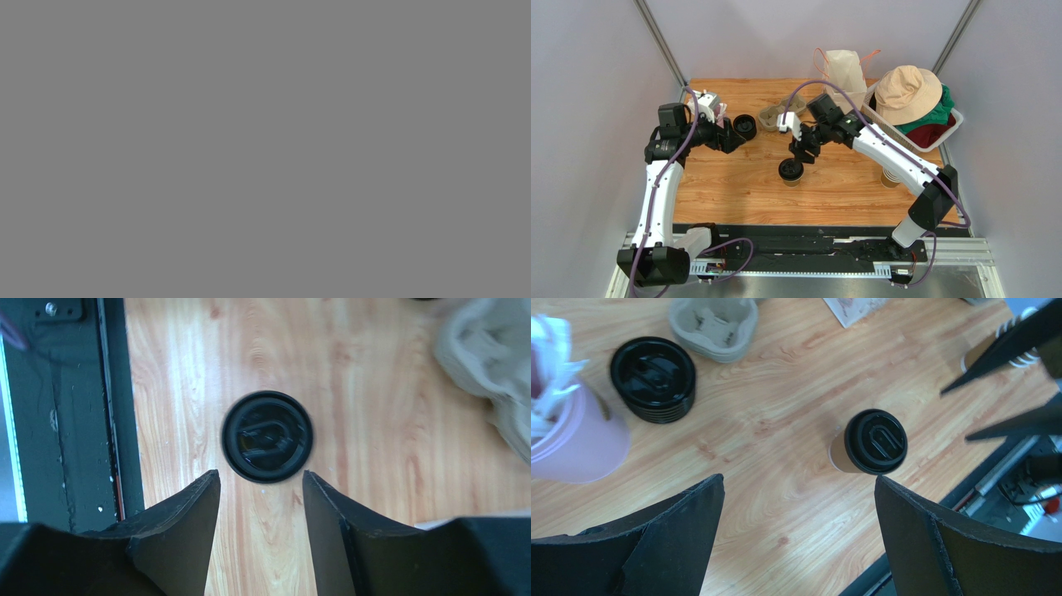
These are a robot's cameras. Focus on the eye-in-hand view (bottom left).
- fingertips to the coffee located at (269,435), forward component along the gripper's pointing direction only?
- That'd be 78 millimeters.
